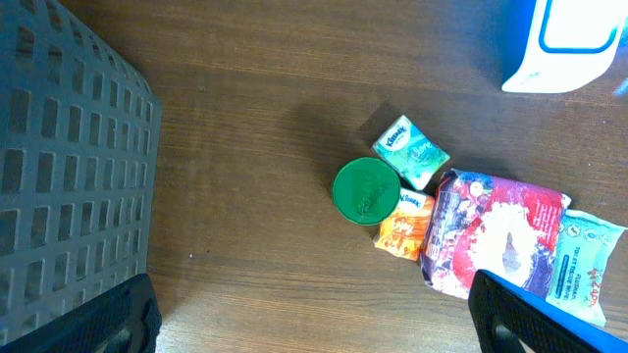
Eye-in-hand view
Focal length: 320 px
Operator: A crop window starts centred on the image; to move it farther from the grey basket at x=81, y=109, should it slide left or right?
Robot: Right
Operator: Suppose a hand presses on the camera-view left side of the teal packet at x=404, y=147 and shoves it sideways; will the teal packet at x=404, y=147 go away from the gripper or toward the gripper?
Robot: Away from the gripper
